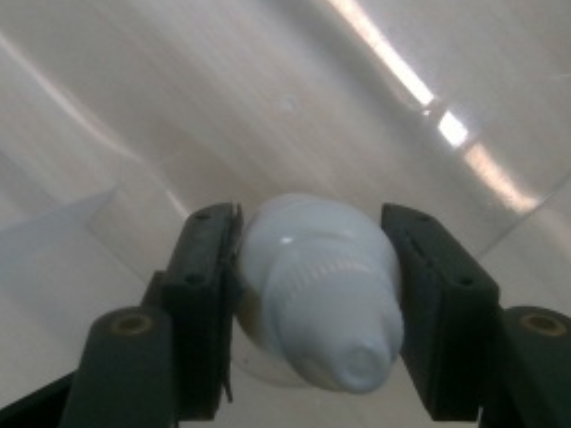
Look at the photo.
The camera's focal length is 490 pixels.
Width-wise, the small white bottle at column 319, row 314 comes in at 2.5 centimeters.
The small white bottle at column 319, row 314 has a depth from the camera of 7.2 centimeters.
